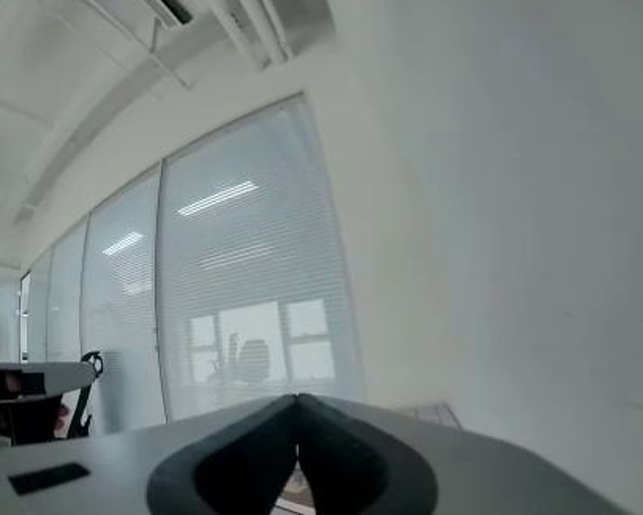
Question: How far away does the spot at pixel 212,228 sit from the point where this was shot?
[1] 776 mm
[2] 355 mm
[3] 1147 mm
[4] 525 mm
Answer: [3] 1147 mm

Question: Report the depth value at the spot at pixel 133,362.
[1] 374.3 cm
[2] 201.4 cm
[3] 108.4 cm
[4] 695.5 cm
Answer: [3] 108.4 cm

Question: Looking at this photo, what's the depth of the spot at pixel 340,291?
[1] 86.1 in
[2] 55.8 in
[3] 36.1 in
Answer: [3] 36.1 in

